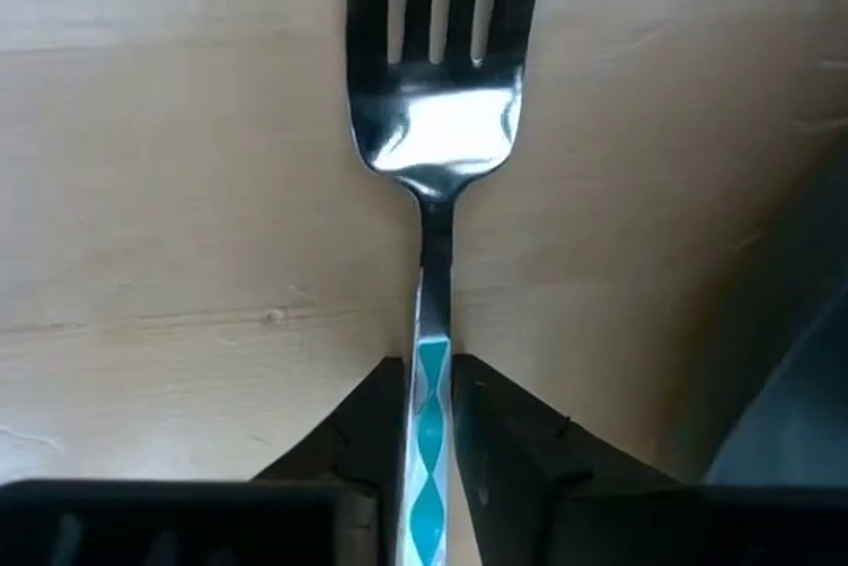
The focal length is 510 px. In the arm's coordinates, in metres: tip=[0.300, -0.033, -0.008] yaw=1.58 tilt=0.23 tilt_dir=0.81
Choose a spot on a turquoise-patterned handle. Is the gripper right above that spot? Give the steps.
Turquoise-patterned handle: at (429, 385)
Going straight down, the gripper lands at: (416, 377)
Gap right in the image ≈ 0.002 m
Gap up in the image ≈ -0.001 m
Image right, in the arm's axes = (cos(yaw), sin(yaw)) = (cos(1.58), sin(1.58)) = (-0.009, 1.000)
Image up, in the arm's axes = (-sin(yaw), cos(yaw)) = (-1.000, -0.009)
Move = gap right · image right + gap up · image up = 0.002 · (-0.009, 1.000) + (-0.001) · (-1.000, -0.009) = (0.001, 0.002) m
Target = tip + move = (0.300, -0.033) + (0.001, 0.002) = (0.301, -0.031) m
Length of the move = √(0.001² + 0.002²) = 0.002 m
Lined up (within 0.02 m)? 0.002 < 0.02, so yes
